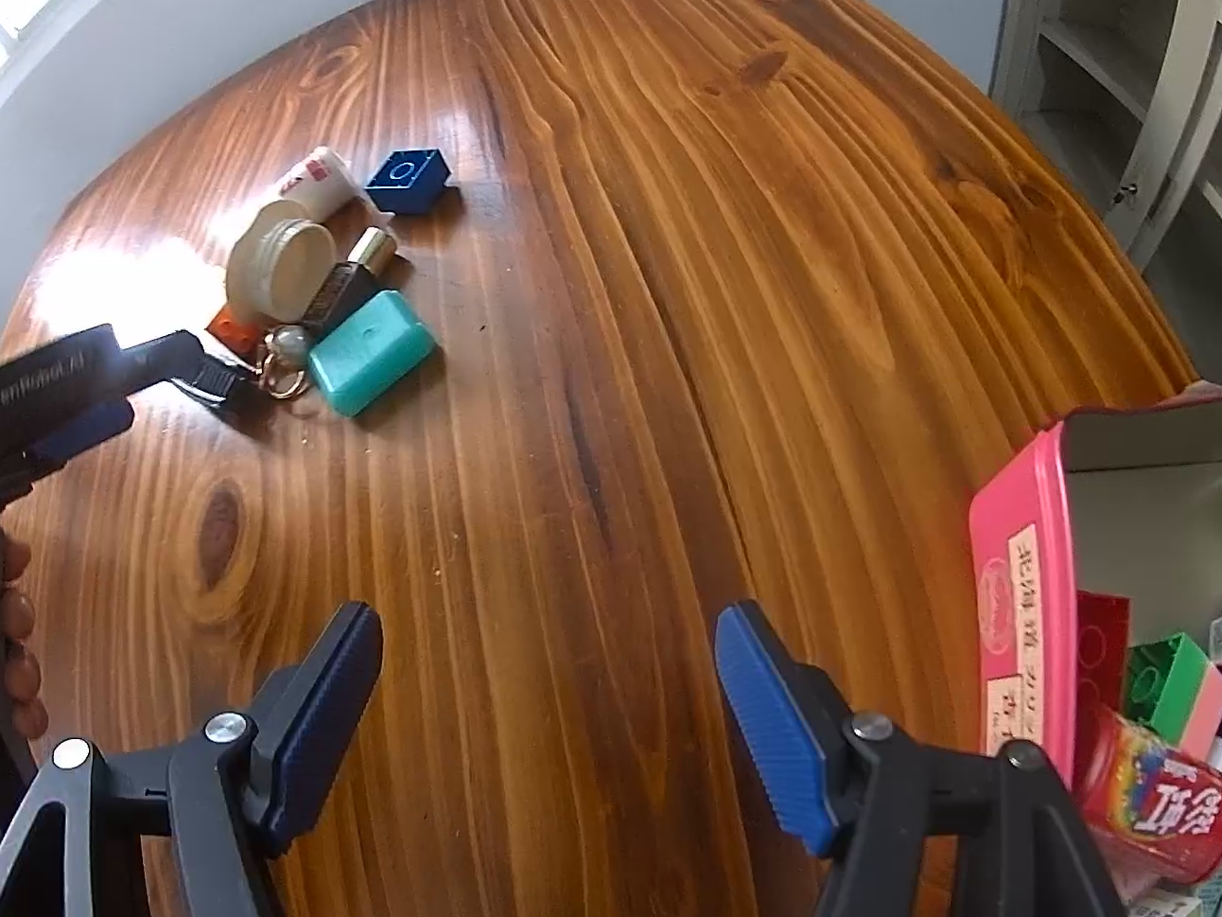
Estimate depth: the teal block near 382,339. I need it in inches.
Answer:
9.0 inches
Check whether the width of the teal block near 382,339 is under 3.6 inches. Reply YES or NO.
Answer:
YES
